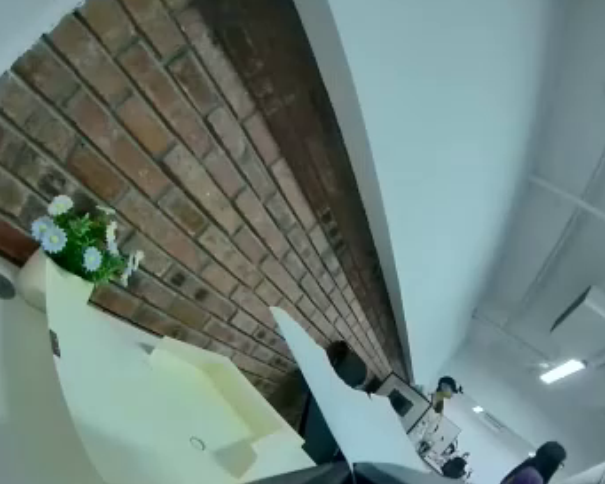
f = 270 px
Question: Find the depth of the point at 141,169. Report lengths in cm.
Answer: Its depth is about 48.5 cm.

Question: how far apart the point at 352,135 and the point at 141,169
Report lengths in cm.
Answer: It comes to 45.9 cm.

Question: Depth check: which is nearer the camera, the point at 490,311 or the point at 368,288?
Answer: That would be the point at 368,288.

